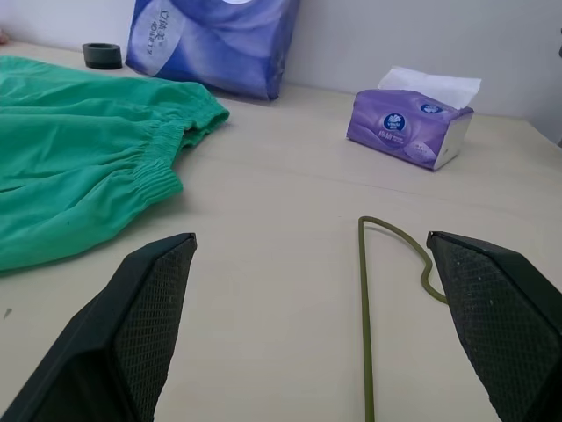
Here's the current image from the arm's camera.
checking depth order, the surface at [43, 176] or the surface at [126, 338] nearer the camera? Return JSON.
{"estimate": "surface at [126, 338]"}
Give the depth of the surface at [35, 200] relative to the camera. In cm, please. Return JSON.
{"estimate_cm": 22.9}
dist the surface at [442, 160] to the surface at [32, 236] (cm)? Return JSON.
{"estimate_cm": 39.4}
